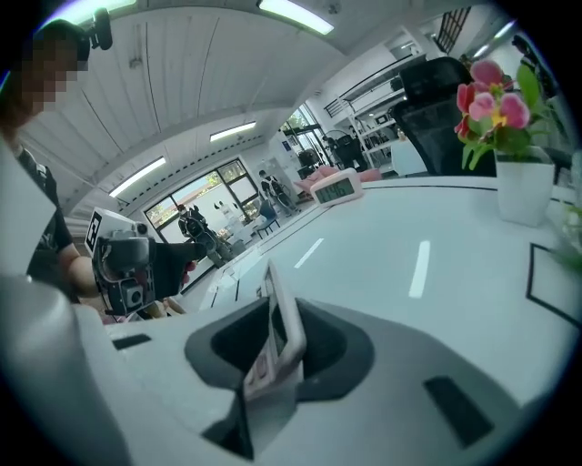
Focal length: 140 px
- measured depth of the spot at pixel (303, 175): 14.7 ft.
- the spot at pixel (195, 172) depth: 11.1 ft.
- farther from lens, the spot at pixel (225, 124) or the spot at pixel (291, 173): The spot at pixel (291, 173).
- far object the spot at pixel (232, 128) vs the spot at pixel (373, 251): The spot at pixel (232, 128).
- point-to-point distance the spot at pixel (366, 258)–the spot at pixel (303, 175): 15.8 ft.
